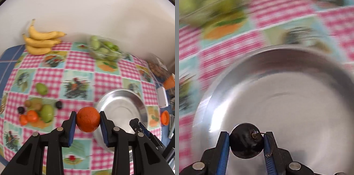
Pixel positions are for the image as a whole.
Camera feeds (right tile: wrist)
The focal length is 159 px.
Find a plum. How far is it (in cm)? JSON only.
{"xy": [246, 144], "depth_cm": 11.1}
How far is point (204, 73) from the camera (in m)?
0.278
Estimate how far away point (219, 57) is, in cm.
28.2
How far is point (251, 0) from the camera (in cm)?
33.8
